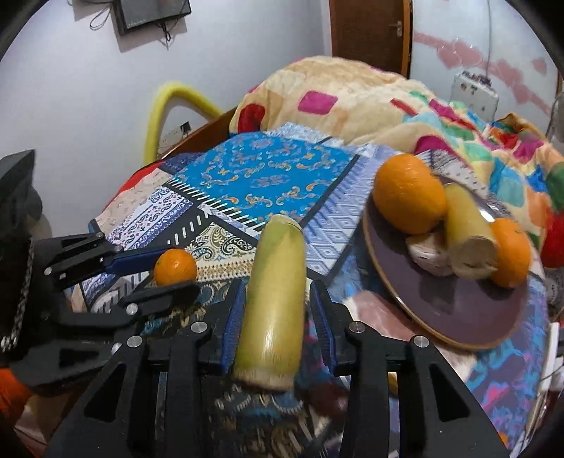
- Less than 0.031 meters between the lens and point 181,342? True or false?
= False.
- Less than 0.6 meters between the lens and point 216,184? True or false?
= True.
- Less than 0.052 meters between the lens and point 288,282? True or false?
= False.
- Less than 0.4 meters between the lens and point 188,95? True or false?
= False.
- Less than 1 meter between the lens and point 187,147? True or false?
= True.
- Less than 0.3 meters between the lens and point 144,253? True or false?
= True.
